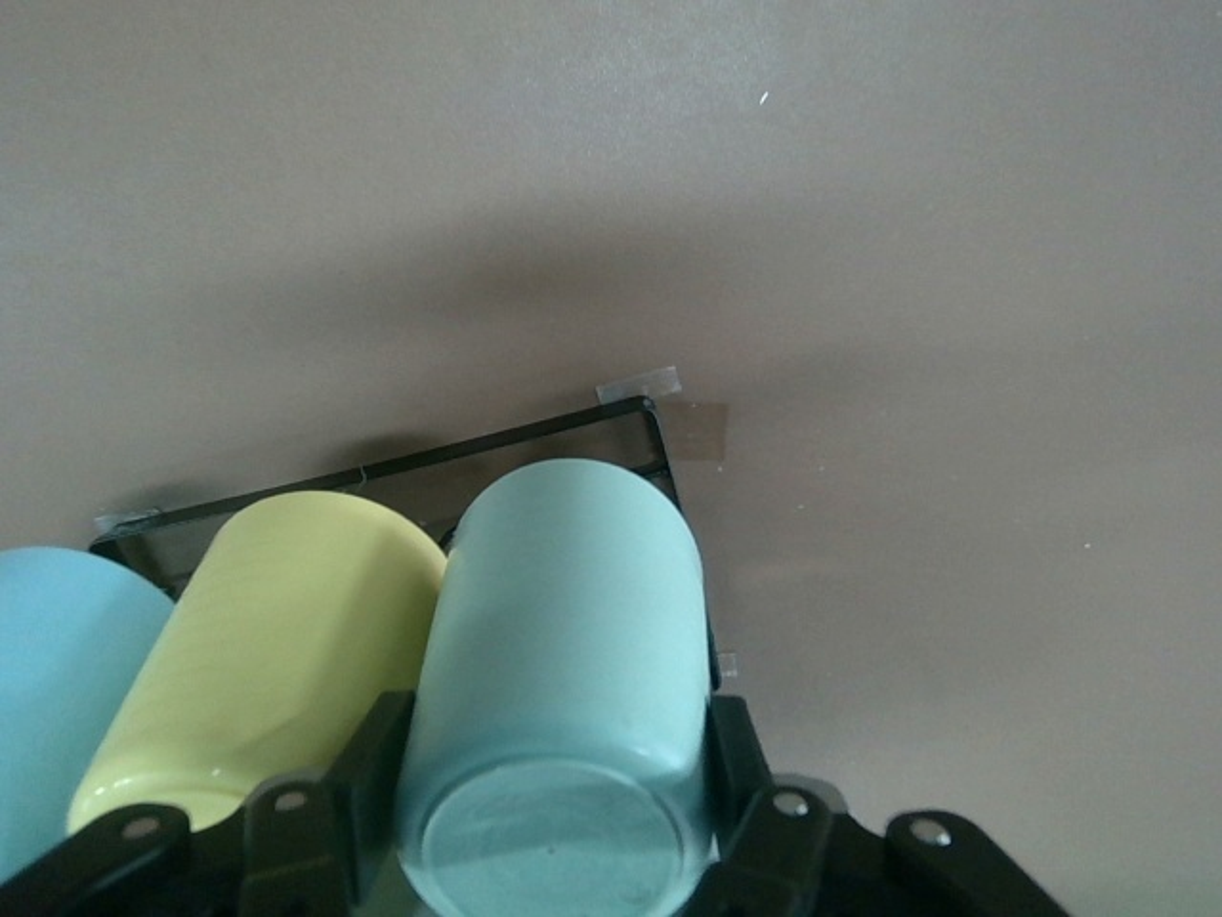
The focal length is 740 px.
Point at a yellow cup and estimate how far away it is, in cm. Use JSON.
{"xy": [302, 616], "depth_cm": 16.2}
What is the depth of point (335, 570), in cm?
17.5
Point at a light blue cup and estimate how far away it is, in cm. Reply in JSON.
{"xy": [554, 782], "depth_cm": 11.6}
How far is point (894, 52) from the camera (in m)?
0.231
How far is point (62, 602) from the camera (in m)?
0.193
